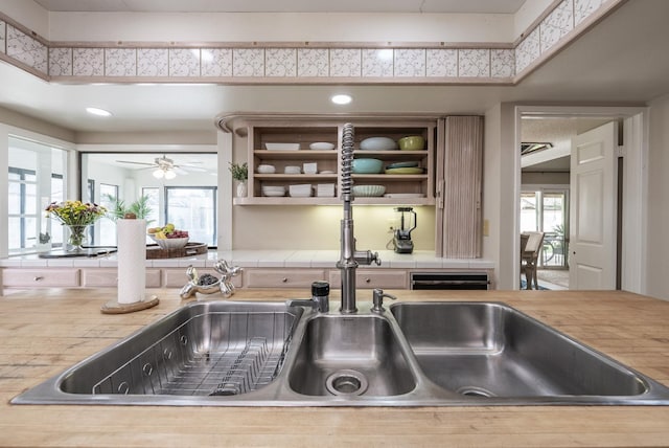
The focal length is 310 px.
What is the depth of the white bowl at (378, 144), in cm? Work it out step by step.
Opposite edges: (359, 144), (397, 144)
Real span ≈ 33.0 cm
Apparent span = 397 − 359 = 38 px
Depth = focal length × real span / apparent span = 310 × 33.0 / 38 = 269.2 cm
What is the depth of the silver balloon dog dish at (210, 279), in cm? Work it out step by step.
Opposite edges: (186, 273), (241, 270)
Real span ≈ 21.6 cm
Apparent span = √((241 − 186)² + (273 − 270)²) = 55 px
Depth = focal length × real span / apparent span = 310 × 21.6 / 55 = 121.7 cm
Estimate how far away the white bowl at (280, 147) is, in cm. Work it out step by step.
Opposite edges: (265, 146), (300, 146)
Real span ≈ 30.6 cm
Apparent span = 300 − 265 = 35 px
Depth = focal length × real span / apparent span = 310 × 30.6 / 35 = 271.0 cm
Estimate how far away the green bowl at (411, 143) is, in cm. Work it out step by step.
Opposite edges: (398, 142), (425, 142)
Real span ≈ 23.6 cm
Apparent span = 425 − 398 = 27 px
Depth = focal length × real span / apparent span = 310 × 23.6 / 27 = 271.0 cm
